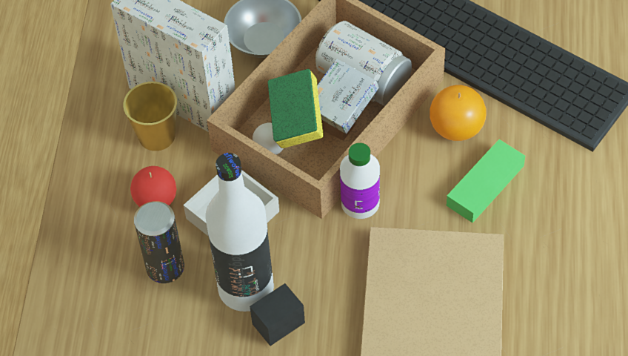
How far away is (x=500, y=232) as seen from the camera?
2.09 metres

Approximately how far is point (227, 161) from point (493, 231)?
0.46 m

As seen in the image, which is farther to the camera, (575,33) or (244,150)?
(575,33)

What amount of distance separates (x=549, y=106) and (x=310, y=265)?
0.43 meters

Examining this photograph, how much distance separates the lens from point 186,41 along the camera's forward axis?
6.721 ft

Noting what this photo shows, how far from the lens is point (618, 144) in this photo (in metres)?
2.17

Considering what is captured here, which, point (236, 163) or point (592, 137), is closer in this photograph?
point (236, 163)

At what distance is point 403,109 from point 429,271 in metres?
0.26

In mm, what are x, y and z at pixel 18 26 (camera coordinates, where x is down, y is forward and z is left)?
(-332, 3308, 648)

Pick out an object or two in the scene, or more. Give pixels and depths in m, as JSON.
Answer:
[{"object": "bottle", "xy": [360, 182], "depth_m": 2.039}, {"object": "box", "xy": [344, 95], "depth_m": 2.135}]

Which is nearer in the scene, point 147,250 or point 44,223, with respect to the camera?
point 147,250

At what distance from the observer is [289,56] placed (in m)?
2.22

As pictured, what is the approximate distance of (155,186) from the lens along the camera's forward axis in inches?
82.18

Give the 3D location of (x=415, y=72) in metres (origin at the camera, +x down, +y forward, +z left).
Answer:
(-0.157, 2.248, -0.151)

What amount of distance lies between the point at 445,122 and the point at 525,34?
230mm

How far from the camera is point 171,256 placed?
201.2 cm

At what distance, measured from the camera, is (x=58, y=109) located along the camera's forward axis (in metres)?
3.18

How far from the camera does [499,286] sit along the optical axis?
79.59 inches
